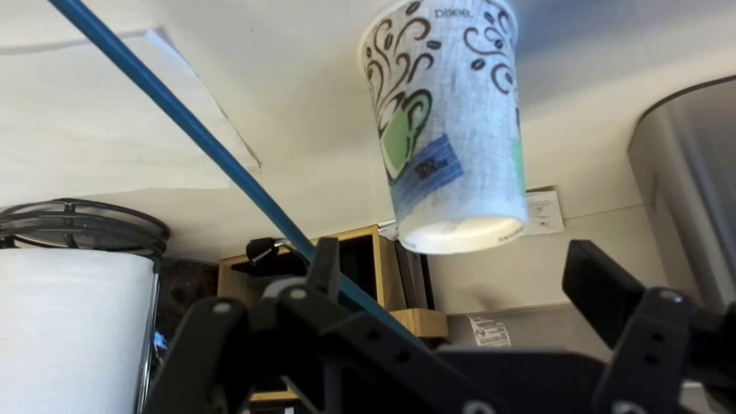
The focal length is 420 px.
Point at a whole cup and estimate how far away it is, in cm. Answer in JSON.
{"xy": [448, 126], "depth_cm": 20.2}
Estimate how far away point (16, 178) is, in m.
0.350
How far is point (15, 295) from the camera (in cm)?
37.5
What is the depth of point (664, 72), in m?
0.280
